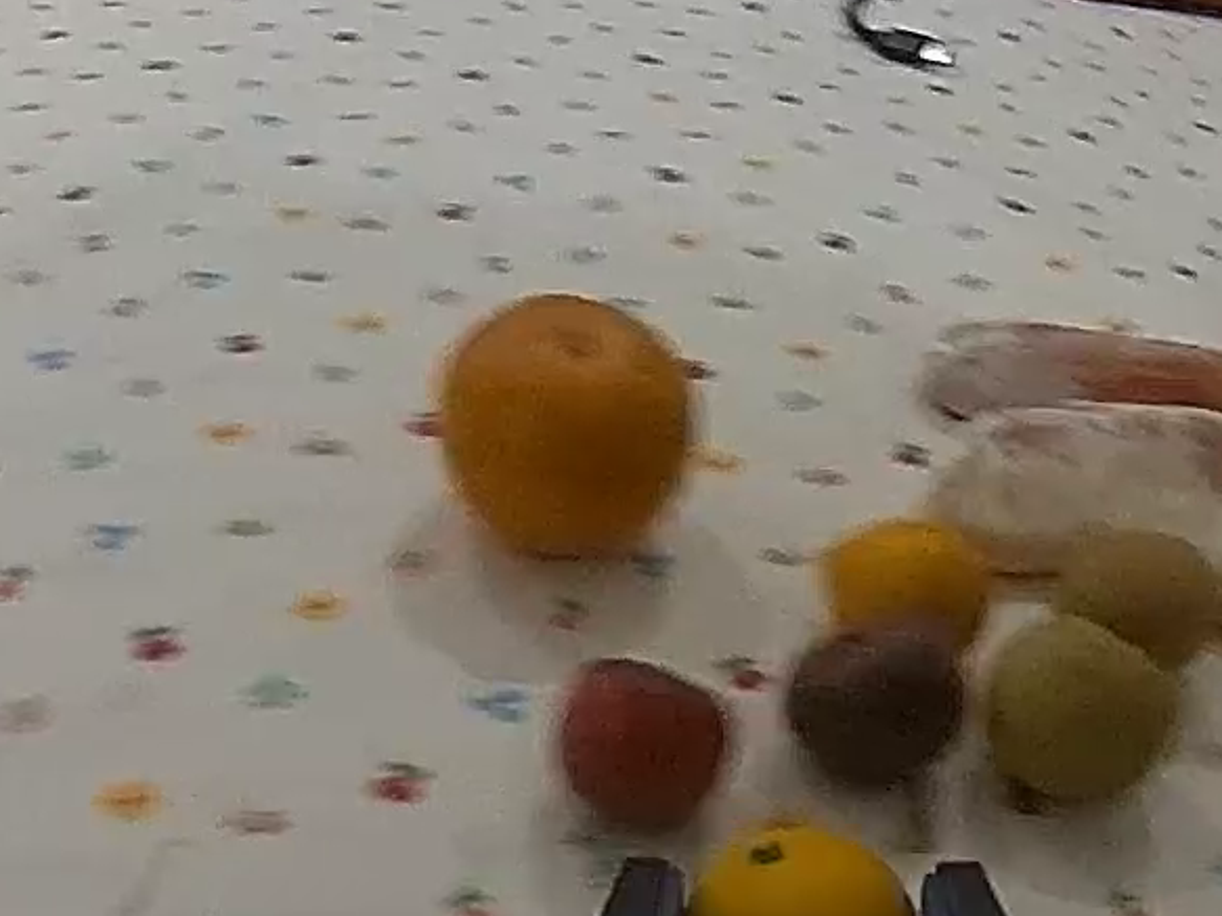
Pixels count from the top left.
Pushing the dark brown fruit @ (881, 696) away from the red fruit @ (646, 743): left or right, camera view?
Right
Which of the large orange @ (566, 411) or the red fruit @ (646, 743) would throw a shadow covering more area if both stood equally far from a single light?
The large orange
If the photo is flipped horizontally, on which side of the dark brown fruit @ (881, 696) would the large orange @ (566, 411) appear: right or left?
Right
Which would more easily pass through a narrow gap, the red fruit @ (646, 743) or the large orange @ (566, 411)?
The red fruit
